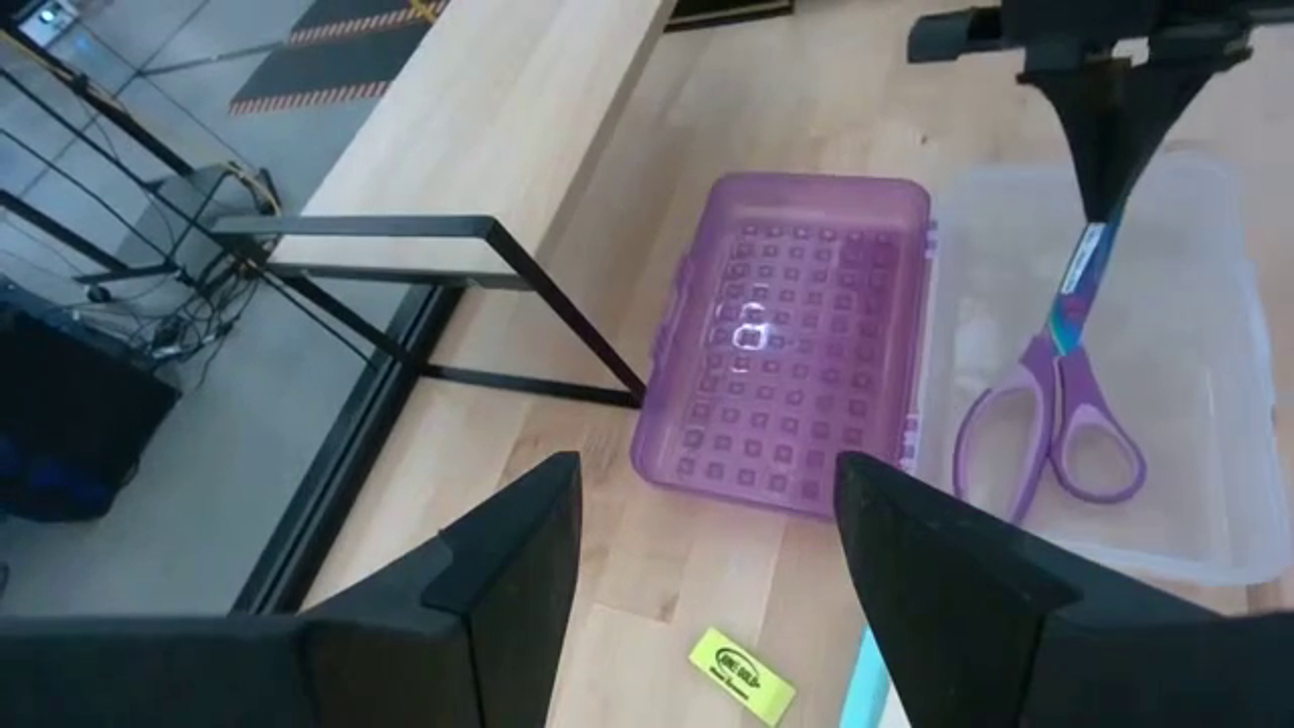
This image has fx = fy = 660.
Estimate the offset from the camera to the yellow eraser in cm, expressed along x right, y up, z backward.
[4.2, -14.3, -30.4]
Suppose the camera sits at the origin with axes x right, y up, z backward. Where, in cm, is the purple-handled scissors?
[19.4, -0.2, -31.3]
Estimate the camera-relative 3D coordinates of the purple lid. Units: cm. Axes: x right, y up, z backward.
[7.7, 0.9, -38.5]
